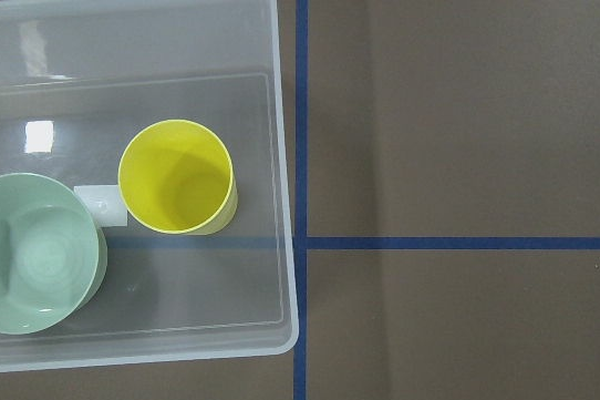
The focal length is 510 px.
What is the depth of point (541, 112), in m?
0.428
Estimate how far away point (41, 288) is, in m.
0.422
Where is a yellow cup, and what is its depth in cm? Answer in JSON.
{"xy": [176, 180], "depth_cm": 41.8}
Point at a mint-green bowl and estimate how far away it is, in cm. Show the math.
Pixel: (31, 246)
Edges: (32, 174), (32, 331)
Span in pixels = 331 - 174 = 157 px
Physical span ≈ 12.0 cm
Depth = focal length · physical span / span in pixels = 510 · 12.0 / 157 = 39.0 cm
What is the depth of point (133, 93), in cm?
43.4
